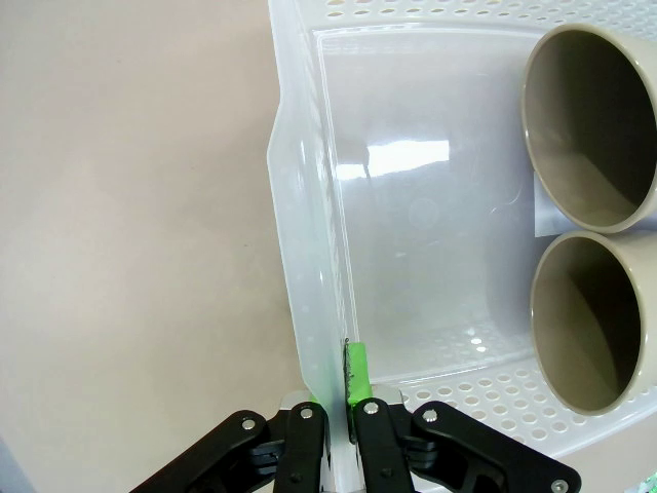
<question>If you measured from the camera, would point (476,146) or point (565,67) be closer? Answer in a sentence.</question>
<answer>Weighing point (476,146) against point (565,67) for camera distance, the nearer is point (565,67).</answer>
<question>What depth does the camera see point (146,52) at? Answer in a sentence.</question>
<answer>The photo places point (146,52) at a depth of 18.0 cm.</answer>
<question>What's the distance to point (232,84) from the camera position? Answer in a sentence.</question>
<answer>The z-distance from the camera to point (232,84) is 18.3 cm.</answer>
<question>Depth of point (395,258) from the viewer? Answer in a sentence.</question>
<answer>The range from the camera to point (395,258) is 19.6 cm.</answer>
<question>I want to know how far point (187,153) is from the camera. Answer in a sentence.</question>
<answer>The estimated depth of point (187,153) from the camera is 19.3 cm.</answer>
